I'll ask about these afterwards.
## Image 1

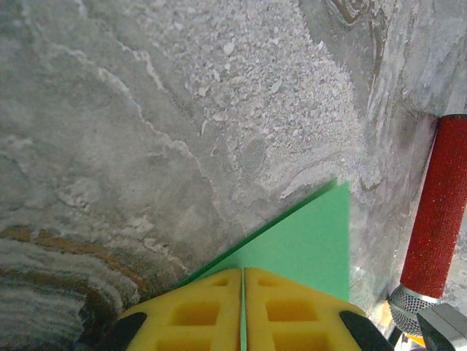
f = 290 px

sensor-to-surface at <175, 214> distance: 72mm
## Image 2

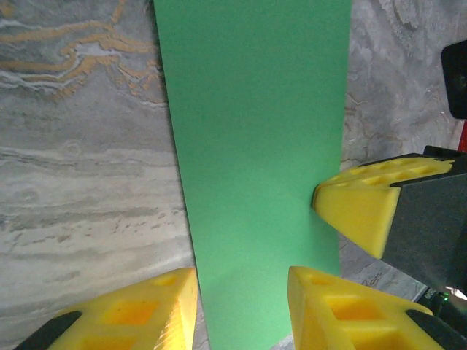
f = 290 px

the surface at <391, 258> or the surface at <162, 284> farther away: the surface at <391, 258>
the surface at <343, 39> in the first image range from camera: 115mm
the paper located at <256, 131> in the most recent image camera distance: 120mm
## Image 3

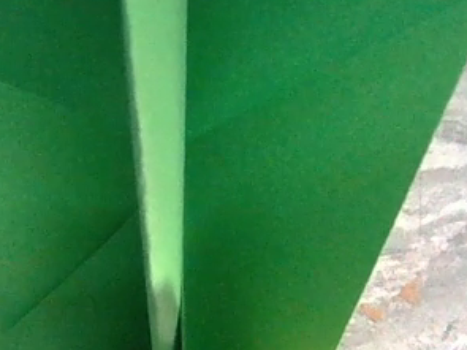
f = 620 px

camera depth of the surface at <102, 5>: 79mm
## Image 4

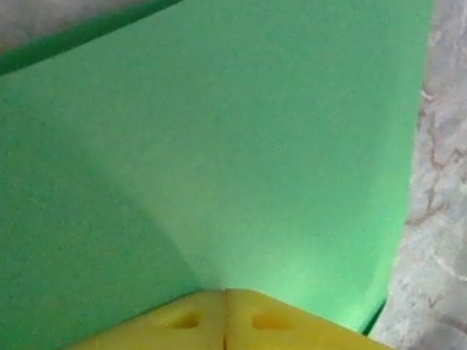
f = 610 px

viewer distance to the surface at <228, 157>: 86mm
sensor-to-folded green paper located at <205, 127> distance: 80mm
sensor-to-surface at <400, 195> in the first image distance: 250mm
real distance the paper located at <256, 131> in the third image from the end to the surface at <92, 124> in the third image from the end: 63mm
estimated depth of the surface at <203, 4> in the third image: 81mm
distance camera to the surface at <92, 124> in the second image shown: 81mm
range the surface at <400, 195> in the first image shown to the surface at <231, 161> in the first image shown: 222mm
